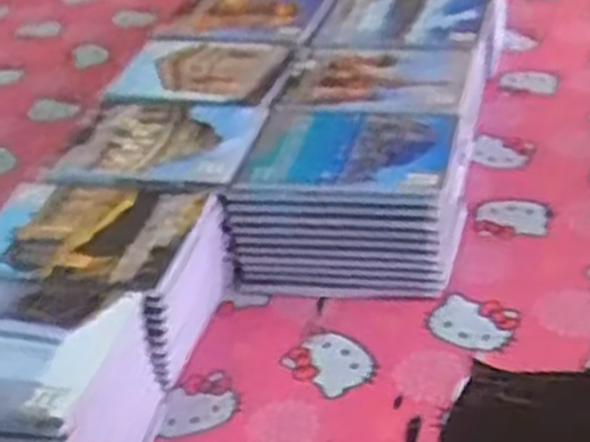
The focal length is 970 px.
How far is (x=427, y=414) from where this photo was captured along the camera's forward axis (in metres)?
0.815

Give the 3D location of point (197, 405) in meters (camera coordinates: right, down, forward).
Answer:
(-0.086, 0.164, 0.850)

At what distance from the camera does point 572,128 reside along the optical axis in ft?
4.114

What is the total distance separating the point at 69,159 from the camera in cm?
97.9

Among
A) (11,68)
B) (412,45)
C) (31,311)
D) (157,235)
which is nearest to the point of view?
(31,311)

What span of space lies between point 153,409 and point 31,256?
174mm

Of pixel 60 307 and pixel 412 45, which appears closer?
pixel 60 307

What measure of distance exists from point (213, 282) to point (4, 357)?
0.260 metres

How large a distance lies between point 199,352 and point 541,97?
662mm

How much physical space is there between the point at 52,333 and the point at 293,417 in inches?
8.44

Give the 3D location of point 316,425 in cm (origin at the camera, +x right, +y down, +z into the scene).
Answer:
(1.9, 17.5, 81.5)

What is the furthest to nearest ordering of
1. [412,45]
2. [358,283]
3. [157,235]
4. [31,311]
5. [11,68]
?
[11,68] → [412,45] → [358,283] → [157,235] → [31,311]

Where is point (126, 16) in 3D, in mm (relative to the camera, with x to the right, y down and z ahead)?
(-280, -338, 1677)

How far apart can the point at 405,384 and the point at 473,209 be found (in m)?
0.293

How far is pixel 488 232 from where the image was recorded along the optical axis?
104.3cm

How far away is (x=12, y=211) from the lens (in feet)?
3.080

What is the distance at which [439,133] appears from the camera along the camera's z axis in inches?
39.73

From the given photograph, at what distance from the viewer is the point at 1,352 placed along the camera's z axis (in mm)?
757

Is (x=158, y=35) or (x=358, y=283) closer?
(x=358, y=283)

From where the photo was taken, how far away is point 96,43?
1.585 metres

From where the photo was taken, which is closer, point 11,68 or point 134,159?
point 134,159

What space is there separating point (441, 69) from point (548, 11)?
1.725ft

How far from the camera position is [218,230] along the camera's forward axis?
3.140 ft
